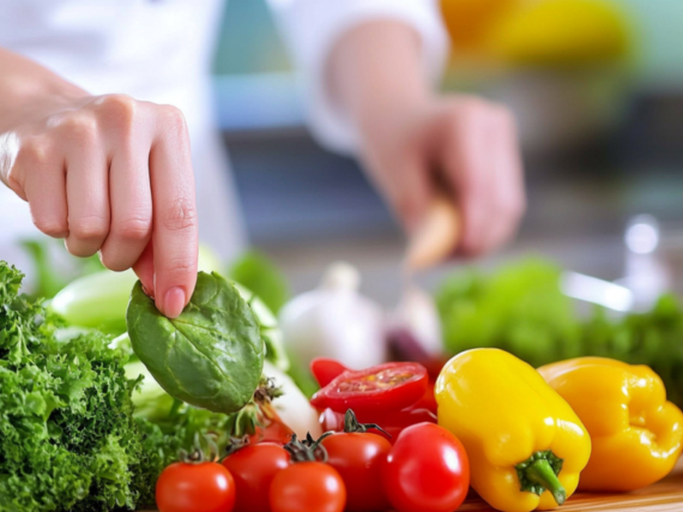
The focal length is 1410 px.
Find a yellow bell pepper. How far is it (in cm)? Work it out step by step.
Position in the image: (512, 431)
Edges: (458, 355), (562, 501)
Apparent size = sqrt((562 - 458)^2 + (501 - 355)^2) = 179 px
Actual size: about 9.0 cm
Depth = focal length * actual size / apparent size = 1410 * 9.0 / 179 = 70.9 cm
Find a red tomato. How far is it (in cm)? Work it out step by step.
Position in the image: (374, 389)
Edges: (309, 401), (428, 379)
Apparent size = sqrt((428 - 309)^2 + (401 - 379)^2) = 121 px
Actual size: about 6.4 cm
Depth = focal length * actual size / apparent size = 1410 * 6.4 / 121 = 74.6 cm
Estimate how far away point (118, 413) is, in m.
0.728
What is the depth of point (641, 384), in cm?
77.3
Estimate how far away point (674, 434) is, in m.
0.774
